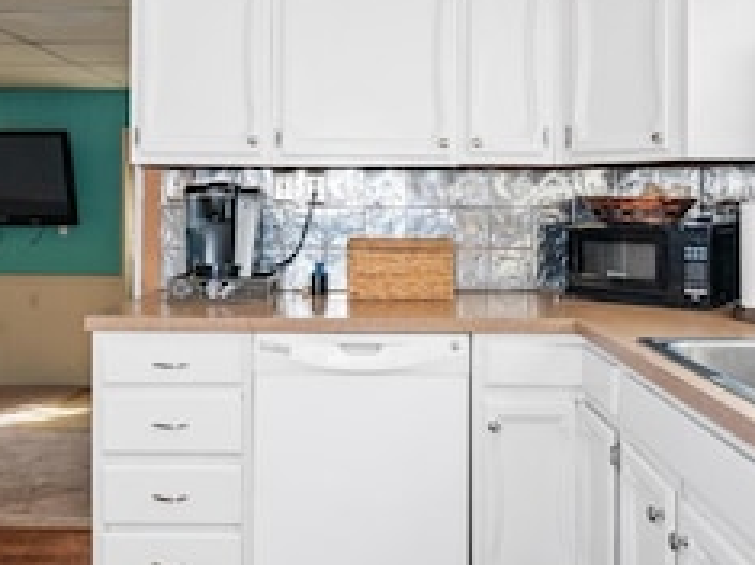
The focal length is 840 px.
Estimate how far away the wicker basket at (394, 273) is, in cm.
267.4
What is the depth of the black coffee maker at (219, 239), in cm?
276.6
